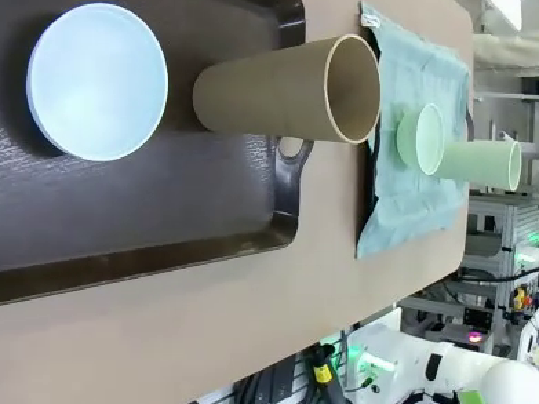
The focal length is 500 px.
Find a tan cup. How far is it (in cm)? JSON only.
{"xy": [316, 90], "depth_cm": 37.1}
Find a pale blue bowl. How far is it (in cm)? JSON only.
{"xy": [98, 68], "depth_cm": 34.1}
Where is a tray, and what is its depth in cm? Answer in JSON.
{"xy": [31, 219], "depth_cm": 36.2}
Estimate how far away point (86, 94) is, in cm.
33.4
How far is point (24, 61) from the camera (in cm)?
33.1
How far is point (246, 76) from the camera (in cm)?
41.1
